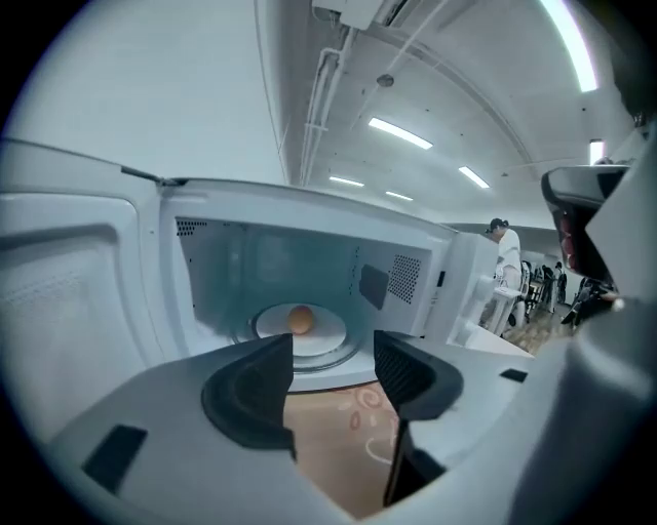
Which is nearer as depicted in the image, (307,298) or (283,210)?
(283,210)

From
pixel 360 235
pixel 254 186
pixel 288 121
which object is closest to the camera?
pixel 254 186

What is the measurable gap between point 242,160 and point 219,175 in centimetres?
34.7

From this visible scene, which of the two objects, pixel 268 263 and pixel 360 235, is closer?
pixel 360 235

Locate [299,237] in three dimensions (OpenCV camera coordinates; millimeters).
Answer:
(-73, -56, 359)

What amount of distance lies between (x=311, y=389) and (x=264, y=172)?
6.162ft

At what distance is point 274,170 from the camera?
1.959 metres

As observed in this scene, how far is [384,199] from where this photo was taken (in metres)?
4.929

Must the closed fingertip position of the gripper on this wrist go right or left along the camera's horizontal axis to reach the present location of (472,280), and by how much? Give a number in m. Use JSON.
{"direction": "right", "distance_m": 0.174}

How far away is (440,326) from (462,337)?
0.053 meters

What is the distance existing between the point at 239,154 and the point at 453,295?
1.243 metres

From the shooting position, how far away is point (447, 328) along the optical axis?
176 millimetres

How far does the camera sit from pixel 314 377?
0.164m

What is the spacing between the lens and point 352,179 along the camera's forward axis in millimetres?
4672

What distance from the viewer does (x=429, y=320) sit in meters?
0.185

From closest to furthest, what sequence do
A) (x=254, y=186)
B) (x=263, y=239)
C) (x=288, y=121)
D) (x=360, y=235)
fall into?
(x=254, y=186), (x=360, y=235), (x=263, y=239), (x=288, y=121)

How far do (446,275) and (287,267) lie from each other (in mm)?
320

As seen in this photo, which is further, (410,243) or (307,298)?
(307,298)

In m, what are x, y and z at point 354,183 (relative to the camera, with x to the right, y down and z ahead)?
(0.800, -2.554, 4.711)

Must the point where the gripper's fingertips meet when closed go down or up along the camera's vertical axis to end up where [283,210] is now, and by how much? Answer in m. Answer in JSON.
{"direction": "up", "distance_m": 0.093}

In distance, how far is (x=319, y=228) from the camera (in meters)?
0.127

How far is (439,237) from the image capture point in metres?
0.163

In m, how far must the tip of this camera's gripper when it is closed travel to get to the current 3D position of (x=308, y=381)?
0.116

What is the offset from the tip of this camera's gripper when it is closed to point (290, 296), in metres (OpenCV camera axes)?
(-0.111, 0.039, 0.272)

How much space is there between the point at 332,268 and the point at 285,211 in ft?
0.925

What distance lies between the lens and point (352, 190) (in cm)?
486.8

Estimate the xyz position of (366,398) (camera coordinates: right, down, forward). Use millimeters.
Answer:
(51, 192, 170)
